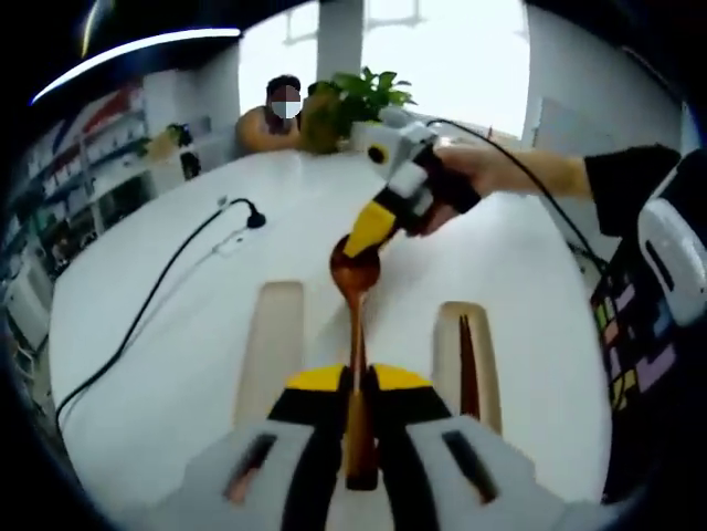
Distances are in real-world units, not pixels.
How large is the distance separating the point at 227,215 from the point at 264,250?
0.595 ft

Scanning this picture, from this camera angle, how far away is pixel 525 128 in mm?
1504

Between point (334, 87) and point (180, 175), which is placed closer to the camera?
point (334, 87)

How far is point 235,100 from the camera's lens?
2.79 m

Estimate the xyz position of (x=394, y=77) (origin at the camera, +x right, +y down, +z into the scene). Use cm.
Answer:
(13.4, -70.8, 67.0)

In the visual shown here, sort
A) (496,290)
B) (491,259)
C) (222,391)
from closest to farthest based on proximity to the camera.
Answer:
(222,391)
(496,290)
(491,259)

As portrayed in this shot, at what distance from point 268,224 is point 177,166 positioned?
2301 mm

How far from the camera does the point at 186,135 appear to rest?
1.96 meters

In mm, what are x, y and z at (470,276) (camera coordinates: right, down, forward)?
(148, 17, 286)

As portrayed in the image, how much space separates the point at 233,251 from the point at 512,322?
1.280ft

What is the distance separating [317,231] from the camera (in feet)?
1.18

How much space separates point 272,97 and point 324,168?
0.77 m

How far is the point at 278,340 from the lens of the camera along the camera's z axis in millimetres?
205

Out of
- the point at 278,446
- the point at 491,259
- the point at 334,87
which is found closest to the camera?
the point at 278,446

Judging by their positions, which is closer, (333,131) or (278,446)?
(278,446)

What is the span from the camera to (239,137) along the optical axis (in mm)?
988

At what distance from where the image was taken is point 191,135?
2140mm

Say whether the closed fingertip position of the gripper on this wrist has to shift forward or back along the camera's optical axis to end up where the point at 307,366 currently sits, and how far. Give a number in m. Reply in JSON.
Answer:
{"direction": "forward", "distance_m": 0.061}

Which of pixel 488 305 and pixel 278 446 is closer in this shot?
pixel 278 446

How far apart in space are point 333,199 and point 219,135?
159.7 cm

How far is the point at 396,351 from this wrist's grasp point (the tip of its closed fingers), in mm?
90

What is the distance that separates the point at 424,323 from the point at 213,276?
0.898 ft

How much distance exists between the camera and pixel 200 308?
0.23 meters

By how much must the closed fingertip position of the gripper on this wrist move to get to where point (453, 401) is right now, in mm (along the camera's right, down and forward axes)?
(81, 64, 33)

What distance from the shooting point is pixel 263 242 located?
334 millimetres

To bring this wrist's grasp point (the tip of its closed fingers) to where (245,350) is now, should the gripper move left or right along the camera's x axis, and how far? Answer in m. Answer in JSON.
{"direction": "left", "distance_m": 0.107}

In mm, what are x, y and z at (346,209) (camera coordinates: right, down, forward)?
(-25, -100, 423)
